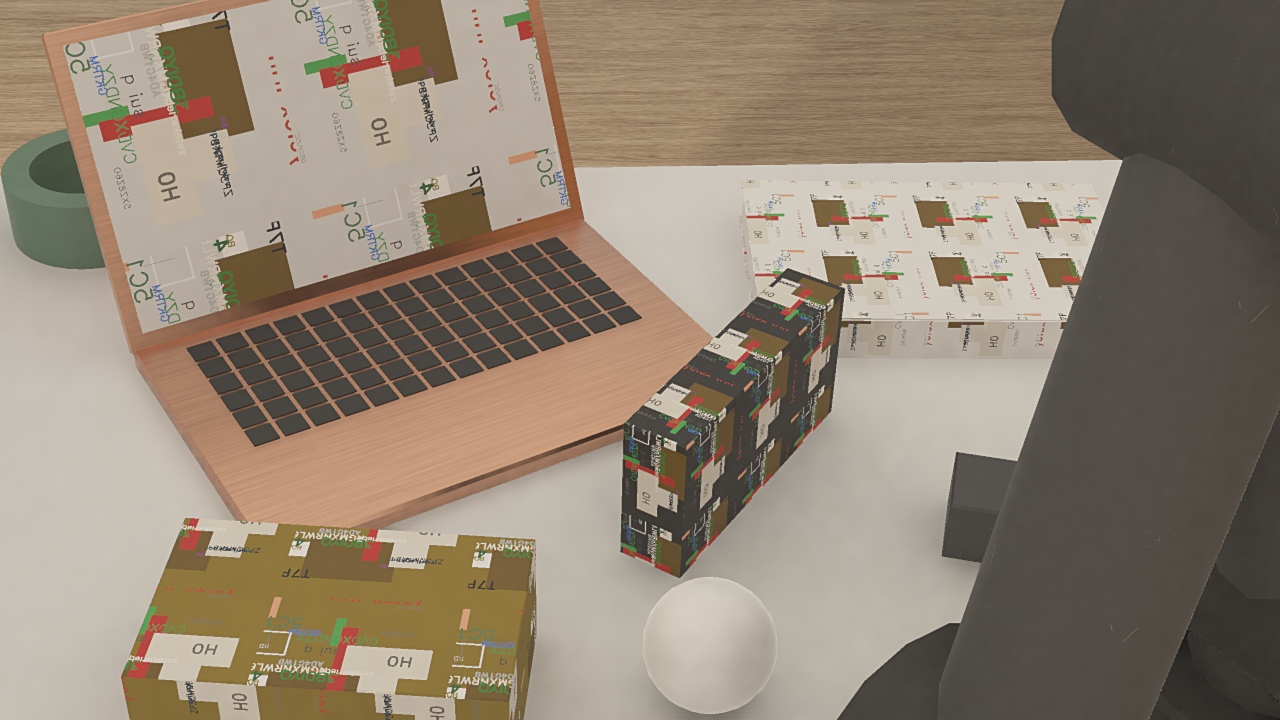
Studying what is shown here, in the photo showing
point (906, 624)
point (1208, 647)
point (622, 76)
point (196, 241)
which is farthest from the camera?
point (622, 76)

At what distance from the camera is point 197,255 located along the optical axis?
1117 millimetres

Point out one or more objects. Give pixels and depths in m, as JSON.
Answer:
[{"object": "book", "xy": [929, 260], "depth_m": 1.181}, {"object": "box", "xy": [335, 626], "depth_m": 0.842}]

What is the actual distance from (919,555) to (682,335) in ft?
0.749

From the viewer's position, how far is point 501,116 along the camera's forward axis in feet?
3.955

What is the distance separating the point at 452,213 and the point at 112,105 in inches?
9.15

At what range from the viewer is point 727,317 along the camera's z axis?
117.4 cm

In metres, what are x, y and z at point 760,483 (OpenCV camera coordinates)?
(0.069, 0.071, 1.030)

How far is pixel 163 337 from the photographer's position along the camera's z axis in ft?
3.655

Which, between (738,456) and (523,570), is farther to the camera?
(738,456)

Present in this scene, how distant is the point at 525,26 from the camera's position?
1.205 metres

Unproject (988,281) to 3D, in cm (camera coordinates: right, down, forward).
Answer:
(22.6, -5.1, 116.3)

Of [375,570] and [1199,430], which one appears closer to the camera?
[1199,430]

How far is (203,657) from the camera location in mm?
824

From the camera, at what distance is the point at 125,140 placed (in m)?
1.086

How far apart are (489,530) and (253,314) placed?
0.248 m

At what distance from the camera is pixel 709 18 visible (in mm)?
3430

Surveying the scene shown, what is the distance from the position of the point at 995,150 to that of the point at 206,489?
2.236 meters
